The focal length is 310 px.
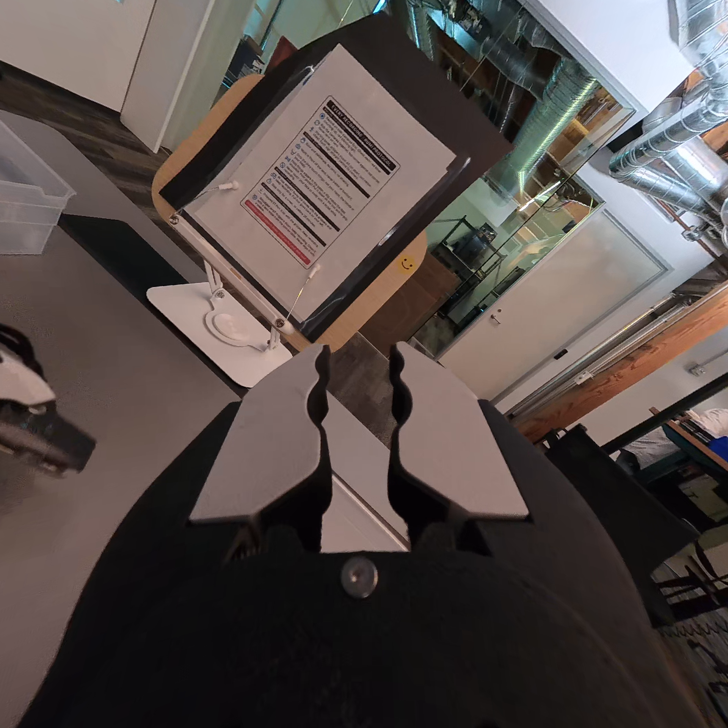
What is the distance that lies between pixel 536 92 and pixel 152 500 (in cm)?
480.6

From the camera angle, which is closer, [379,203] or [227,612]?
[227,612]

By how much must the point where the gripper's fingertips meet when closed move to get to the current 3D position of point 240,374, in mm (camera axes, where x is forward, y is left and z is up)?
(337, 194, -24)

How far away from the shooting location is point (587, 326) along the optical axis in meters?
3.559

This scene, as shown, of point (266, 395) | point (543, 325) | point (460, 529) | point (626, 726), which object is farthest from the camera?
point (543, 325)

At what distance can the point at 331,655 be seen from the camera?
0.138ft

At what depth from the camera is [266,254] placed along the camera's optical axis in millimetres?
408

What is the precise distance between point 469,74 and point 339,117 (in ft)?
19.096

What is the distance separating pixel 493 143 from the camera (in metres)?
0.450

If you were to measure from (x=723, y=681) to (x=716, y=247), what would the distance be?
4149 millimetres

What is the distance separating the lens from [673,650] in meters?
2.742

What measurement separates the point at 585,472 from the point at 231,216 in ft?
2.946

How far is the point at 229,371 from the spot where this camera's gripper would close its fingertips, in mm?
387

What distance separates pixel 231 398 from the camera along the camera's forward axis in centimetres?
44.4

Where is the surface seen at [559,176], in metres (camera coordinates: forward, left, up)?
(3.788, -2.424, 2.321)

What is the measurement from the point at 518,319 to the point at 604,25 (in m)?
2.457

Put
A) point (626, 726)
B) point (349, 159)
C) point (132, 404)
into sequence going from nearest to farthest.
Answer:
point (626, 726), point (132, 404), point (349, 159)

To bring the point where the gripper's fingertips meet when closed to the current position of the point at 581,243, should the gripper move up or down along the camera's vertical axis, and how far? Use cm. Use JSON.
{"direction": "up", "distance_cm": 129.4}

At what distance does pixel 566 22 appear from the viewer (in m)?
1.868

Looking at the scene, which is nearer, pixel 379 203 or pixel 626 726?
pixel 626 726

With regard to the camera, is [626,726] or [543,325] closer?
[626,726]

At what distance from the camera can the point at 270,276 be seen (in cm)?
40.7

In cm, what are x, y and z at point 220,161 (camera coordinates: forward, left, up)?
(40.5, 19.0, 26.8)

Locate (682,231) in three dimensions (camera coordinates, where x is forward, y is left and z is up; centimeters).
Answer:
(300.9, -313.5, 130.2)

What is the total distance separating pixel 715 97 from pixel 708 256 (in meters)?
1.949

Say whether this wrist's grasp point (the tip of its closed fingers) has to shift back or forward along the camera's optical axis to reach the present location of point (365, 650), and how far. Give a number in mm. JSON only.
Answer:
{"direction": "back", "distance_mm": 102}

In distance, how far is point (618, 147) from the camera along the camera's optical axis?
2686mm
